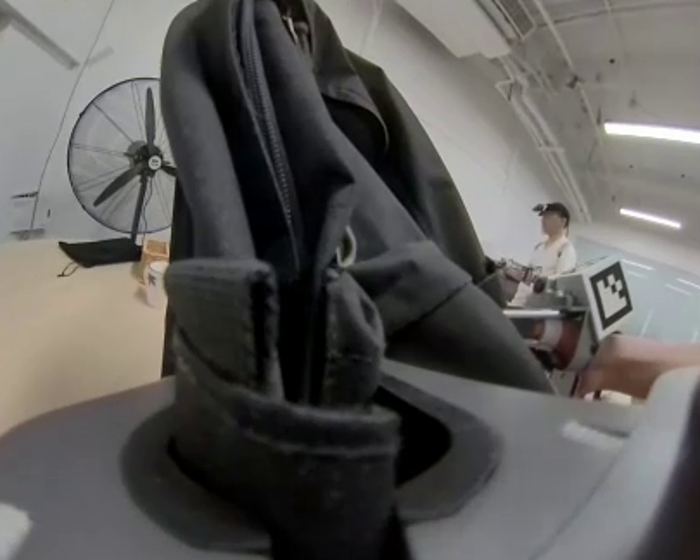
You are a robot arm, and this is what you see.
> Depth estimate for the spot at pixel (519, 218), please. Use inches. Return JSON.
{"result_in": 140.2}
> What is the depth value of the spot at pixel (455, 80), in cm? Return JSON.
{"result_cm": 213.9}
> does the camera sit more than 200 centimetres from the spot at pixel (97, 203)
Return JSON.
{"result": false}
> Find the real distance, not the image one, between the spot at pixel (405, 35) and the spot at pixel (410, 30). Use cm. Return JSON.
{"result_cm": 9.7}
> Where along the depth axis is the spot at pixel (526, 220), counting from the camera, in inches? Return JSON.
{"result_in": 145.8}
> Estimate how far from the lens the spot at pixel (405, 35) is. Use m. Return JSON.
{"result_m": 1.701}
